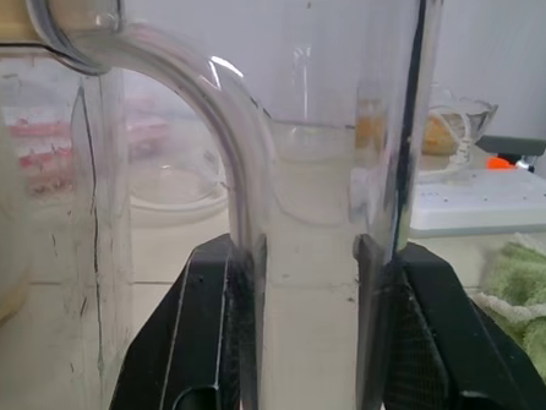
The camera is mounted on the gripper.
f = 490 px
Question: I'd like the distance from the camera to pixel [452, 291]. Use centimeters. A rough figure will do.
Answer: 7 centimeters

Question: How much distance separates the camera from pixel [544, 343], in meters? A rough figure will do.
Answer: 0.26 meters

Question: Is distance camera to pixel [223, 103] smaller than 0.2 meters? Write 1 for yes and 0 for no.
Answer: 1

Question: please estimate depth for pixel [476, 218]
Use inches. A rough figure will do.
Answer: 17 inches

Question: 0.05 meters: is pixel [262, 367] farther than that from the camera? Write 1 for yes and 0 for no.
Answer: 1

